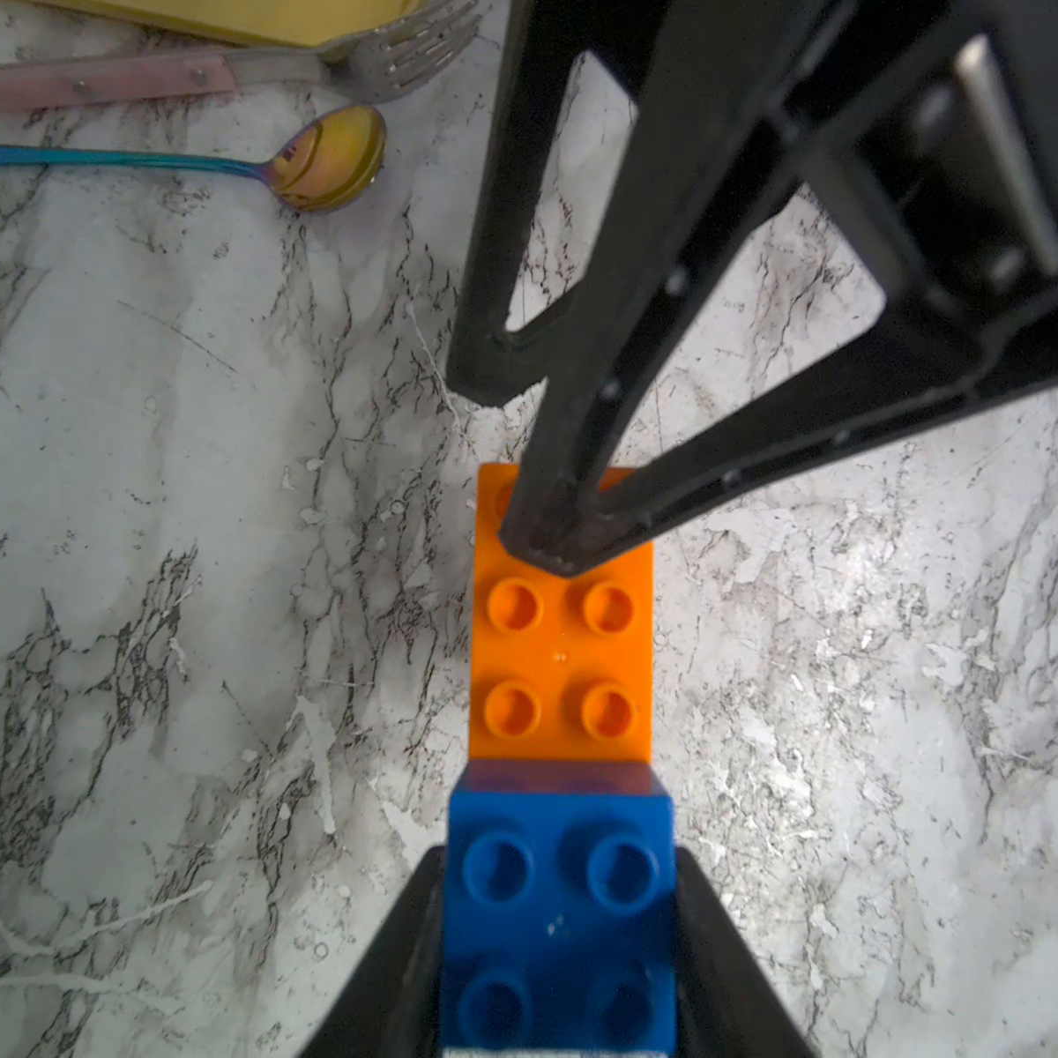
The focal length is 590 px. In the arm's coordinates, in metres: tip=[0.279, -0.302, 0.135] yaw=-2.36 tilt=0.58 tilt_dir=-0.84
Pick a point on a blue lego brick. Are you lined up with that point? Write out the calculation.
Blue lego brick: at (561, 846)
Going straight down, the gripper lands at: (548, 874)
Error right in the image ≈ 0.001 m
Error up in the image ≈ 0.010 m
Image right, in the arm's axes = (cos(yaw), sin(yaw)) = (cos(-2.36), sin(-2.36)) = (-0.710, -0.704)
Image up, in the arm's axes = (-sin(yaw), cos(yaw)) = (0.704, -0.710)
Move = error right × image right + error up × image up = 0.001 × (-0.710, -0.704) + 0.010 × (0.704, -0.710) = (0.006, -0.008) m
Goal = tip + move = (0.279, -0.302) + (0.006, -0.008) = (0.285, -0.310) m
Length of the move = √(0.006² + (-0.008)²) = 0.010 m
Lined up (within 0.02 m)? 0.010 < 0.02, so yes
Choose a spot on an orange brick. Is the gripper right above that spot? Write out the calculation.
Orange brick: at (561, 637)
Going straight down, the gripper lands at: (548, 874)
Error right in the image ≈ 0.003 m
Error up in the image ≈ 0.035 m
Image right, in the arm's axes = (cos(yaw), sin(yaw)) = (cos(-2.36), sin(-2.36)) = (-0.710, -0.704)
Image up, in the arm's axes = (-sin(yaw), cos(yaw)) = (0.704, -0.710)
Move = error right × image right + error up × image up = 0.003 × (-0.710, -0.704) + 0.035 × (0.704, -0.710) = (0.023, -0.027) m
Goal = tip + move = (0.279, -0.302) + (0.023, -0.027) = (0.302, -0.329) m
Length of the move = √(0.023² + (-0.027)²) = 0.035 m
Lined up (within 0.02 m)? 0.035 ≥ 0.02, so no
